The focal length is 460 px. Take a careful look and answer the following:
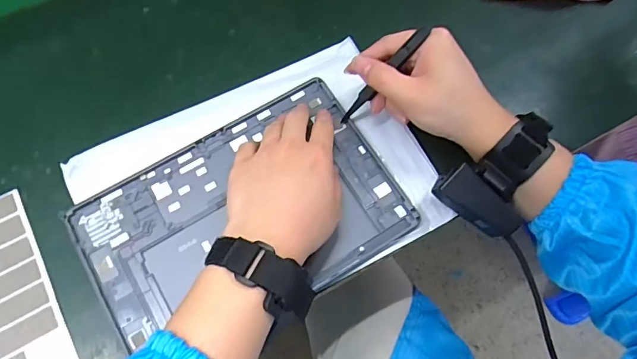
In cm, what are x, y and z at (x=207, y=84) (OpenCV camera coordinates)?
(-10.7, -9.2, 44.0)

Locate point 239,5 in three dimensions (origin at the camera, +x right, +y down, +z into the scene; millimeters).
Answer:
(-81, -178, 468)

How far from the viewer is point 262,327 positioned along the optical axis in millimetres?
278

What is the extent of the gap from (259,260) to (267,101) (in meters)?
0.191

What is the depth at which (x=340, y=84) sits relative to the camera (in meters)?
0.429

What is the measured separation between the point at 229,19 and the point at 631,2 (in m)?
0.419

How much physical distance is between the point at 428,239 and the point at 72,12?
0.929 meters

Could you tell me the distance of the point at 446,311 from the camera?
1103 millimetres

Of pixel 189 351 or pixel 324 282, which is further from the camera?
pixel 324 282

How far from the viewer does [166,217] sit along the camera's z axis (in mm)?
391

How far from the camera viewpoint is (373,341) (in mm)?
527

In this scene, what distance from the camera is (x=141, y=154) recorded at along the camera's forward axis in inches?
15.93

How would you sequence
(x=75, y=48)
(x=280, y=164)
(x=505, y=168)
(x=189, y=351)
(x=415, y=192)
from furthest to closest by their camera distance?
1. (x=75, y=48)
2. (x=415, y=192)
3. (x=505, y=168)
4. (x=280, y=164)
5. (x=189, y=351)

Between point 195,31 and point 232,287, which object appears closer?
point 232,287

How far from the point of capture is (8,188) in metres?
0.400

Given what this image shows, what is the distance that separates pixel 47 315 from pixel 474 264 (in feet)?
3.212

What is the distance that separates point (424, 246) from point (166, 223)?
86.2 centimetres

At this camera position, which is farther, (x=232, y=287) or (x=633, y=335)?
(x=633, y=335)

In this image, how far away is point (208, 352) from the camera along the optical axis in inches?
10.05

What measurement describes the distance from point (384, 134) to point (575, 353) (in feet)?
3.015

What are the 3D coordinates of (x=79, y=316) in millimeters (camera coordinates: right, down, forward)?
(-189, 108, 362)

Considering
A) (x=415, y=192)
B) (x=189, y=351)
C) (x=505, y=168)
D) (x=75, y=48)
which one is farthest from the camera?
(x=75, y=48)

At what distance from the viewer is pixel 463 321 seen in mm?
1086
